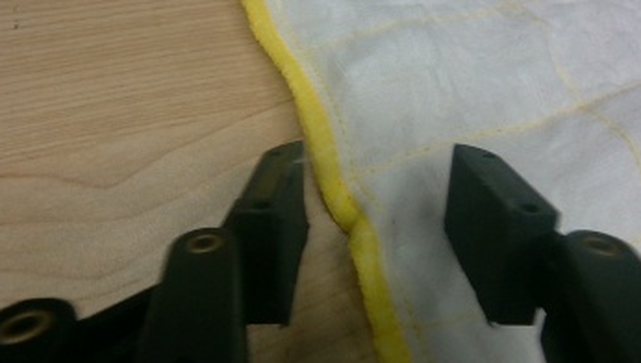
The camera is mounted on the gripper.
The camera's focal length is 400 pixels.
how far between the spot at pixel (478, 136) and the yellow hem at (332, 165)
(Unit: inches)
Approximately 2.1 in.
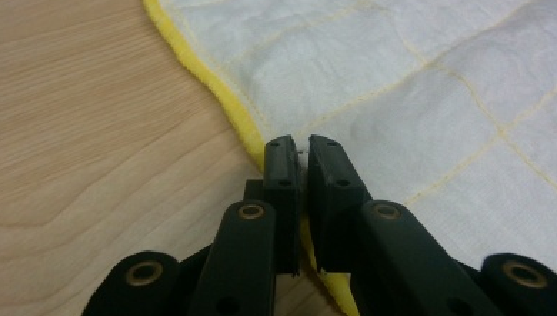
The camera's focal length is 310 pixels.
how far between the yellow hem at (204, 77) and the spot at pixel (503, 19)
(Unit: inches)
Approximately 5.9 in.
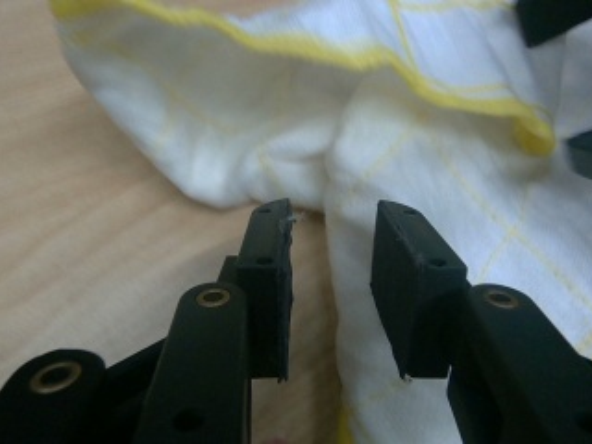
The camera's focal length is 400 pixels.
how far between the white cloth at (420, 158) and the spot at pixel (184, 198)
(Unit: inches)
Approximately 3.1 in.
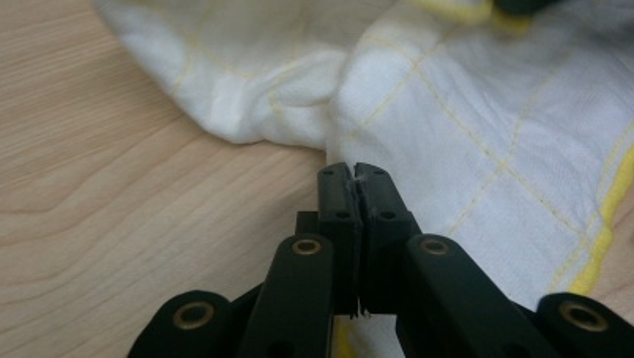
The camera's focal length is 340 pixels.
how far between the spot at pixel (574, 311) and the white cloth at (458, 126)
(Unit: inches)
Approximately 2.9 in.
